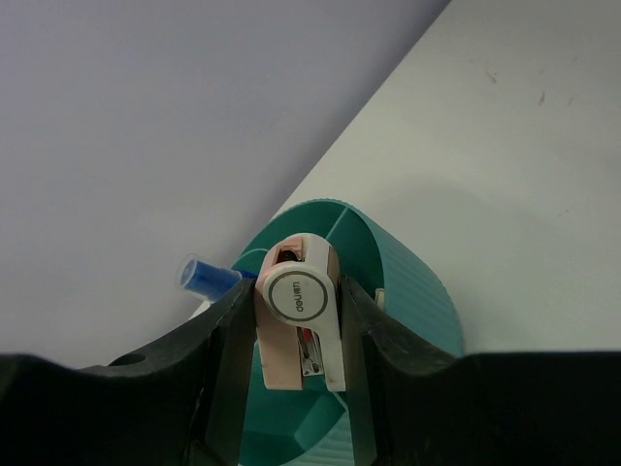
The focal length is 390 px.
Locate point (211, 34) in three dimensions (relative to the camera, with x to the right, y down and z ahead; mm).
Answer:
(-94, -186, 352)

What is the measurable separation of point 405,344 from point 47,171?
41.5 centimetres

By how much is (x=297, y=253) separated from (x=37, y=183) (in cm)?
36.3

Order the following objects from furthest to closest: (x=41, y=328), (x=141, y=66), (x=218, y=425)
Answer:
(x=41, y=328)
(x=141, y=66)
(x=218, y=425)

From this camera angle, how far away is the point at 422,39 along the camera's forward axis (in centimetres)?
39.0

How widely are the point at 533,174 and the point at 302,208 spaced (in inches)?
5.79

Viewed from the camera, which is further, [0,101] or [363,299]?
[0,101]

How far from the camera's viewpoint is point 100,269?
0.451m

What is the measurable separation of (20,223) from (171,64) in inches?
9.04

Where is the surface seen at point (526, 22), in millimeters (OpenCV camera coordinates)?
(170, -169, 300)

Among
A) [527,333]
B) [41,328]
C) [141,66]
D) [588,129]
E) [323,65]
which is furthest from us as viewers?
[41,328]

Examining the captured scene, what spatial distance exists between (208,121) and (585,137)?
0.324 meters

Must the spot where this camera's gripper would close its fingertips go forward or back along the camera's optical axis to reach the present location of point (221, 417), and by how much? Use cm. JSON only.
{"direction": "back", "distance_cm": 6.1}

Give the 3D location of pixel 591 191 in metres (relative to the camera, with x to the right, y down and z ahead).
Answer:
(0.155, -0.024, 0.210)

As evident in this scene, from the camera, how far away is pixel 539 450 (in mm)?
29

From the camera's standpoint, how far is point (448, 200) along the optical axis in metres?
0.278

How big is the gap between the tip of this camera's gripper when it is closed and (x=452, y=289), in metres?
0.136

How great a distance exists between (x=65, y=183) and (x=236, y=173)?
17.2 centimetres

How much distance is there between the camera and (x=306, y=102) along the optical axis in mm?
413

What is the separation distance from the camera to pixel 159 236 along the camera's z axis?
0.450 metres

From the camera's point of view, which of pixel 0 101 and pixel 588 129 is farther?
pixel 0 101

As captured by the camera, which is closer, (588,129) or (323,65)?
(588,129)

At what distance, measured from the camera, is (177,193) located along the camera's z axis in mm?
427

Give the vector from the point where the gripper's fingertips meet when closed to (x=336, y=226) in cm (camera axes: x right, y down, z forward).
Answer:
(1.8, -2.4, 6.4)

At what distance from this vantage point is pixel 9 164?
0.361m

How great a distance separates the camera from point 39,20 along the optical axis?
0.311m

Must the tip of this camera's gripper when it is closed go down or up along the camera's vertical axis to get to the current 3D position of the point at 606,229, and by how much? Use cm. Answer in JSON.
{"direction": "up", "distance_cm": 2.2}
